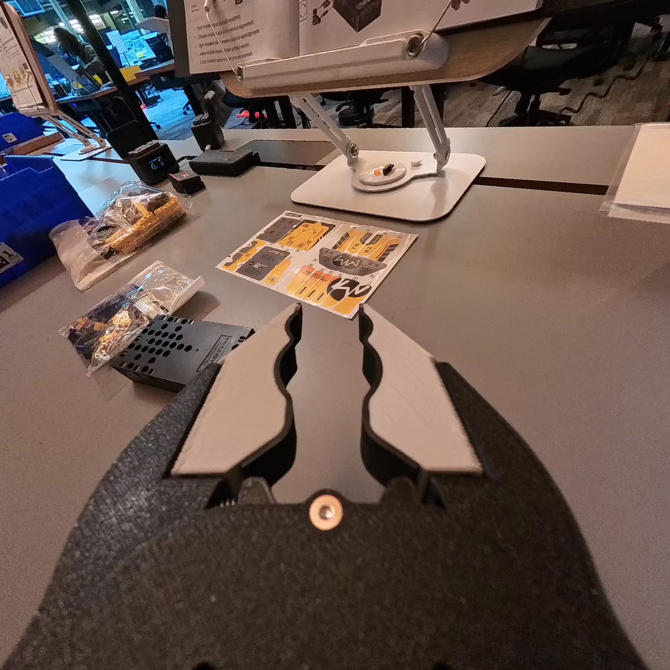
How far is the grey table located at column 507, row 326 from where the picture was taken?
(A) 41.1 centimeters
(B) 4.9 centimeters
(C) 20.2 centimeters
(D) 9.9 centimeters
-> (C) 20.2 centimeters
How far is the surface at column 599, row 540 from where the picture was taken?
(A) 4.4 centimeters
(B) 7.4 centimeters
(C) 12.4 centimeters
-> (C) 12.4 centimeters
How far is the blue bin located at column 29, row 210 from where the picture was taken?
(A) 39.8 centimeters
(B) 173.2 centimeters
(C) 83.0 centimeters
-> (A) 39.8 centimeters
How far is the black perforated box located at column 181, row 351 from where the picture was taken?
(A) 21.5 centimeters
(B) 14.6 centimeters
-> (A) 21.5 centimeters
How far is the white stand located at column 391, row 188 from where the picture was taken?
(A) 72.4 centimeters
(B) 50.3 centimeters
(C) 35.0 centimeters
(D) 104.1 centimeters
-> (C) 35.0 centimeters
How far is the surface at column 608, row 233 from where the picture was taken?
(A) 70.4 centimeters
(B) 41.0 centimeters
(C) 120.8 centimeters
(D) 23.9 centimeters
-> (D) 23.9 centimeters
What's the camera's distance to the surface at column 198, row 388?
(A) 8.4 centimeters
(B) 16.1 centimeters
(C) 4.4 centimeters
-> (A) 8.4 centimeters
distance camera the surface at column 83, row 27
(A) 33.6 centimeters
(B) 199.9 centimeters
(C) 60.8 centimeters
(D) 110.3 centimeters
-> (D) 110.3 centimeters
